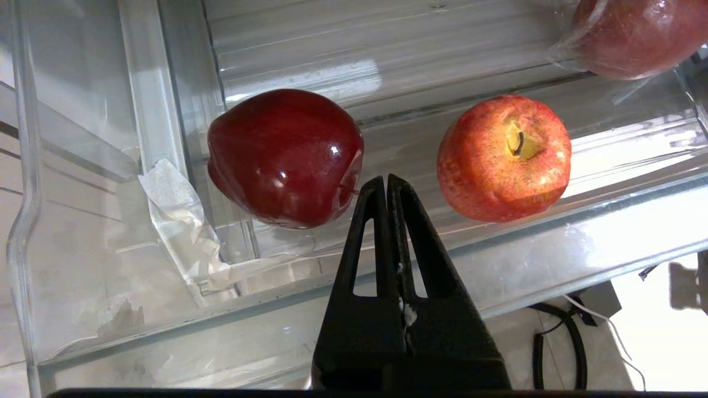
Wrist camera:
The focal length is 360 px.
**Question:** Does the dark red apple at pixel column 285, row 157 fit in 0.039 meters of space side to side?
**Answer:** no

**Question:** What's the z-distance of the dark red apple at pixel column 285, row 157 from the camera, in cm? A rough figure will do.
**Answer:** 18

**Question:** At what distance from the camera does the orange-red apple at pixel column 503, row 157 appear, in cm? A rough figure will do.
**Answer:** 19

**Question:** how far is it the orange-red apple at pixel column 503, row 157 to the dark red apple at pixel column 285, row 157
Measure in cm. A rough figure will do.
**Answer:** 11

